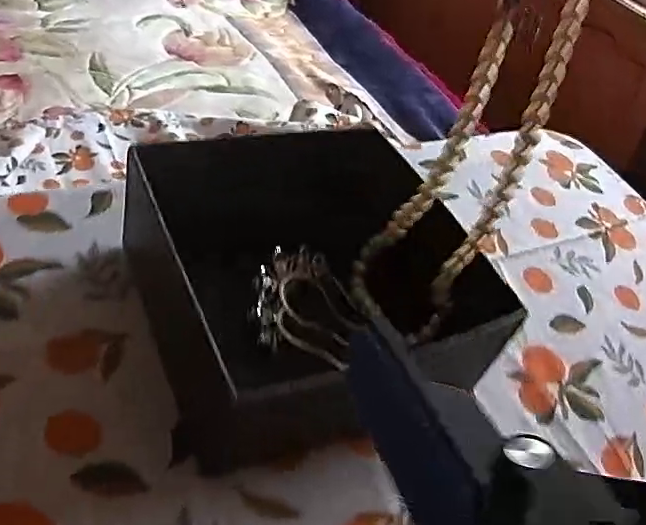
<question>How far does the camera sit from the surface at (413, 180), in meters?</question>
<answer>Looks like 0.286 meters.</answer>
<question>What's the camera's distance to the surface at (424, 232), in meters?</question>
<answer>I'd estimate 0.283 meters.</answer>
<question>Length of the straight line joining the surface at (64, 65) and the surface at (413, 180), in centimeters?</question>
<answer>My estimate is 79.9 centimeters.</answer>
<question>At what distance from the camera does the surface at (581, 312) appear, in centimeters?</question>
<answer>The surface at (581, 312) sits about 33.8 centimeters away.</answer>
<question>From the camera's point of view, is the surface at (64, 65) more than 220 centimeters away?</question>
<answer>no</answer>
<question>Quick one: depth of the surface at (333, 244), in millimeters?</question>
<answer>It's about 315 millimeters away.</answer>
